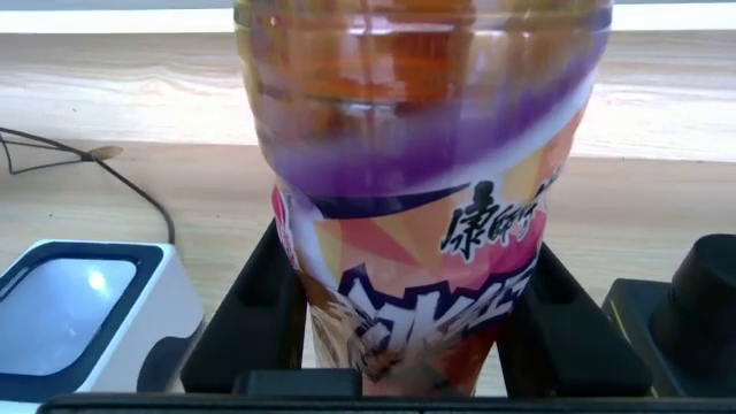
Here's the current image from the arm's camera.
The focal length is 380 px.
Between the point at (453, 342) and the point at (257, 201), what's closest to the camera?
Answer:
the point at (453, 342)
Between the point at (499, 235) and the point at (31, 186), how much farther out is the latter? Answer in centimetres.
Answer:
37.2 cm
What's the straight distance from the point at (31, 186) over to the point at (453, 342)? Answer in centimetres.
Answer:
55.1 cm
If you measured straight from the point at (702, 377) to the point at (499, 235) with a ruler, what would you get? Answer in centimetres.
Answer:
9.9 cm
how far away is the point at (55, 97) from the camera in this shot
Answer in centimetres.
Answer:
51.5 cm
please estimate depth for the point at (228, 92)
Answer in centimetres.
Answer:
49.1 cm
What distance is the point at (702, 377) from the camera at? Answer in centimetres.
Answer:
11.3 cm
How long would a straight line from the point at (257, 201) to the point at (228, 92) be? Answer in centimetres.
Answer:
18.0 cm
